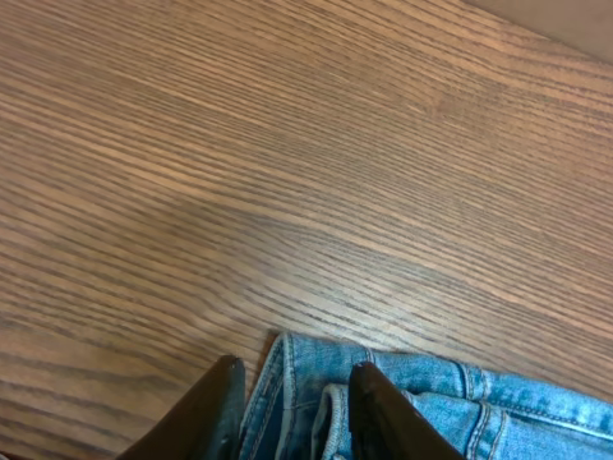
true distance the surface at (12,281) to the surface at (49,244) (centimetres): 2.1
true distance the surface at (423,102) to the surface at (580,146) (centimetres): 9.6
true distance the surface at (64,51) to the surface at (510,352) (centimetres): 26.9
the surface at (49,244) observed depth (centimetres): 18.4
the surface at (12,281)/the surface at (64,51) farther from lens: surface at (64,51)
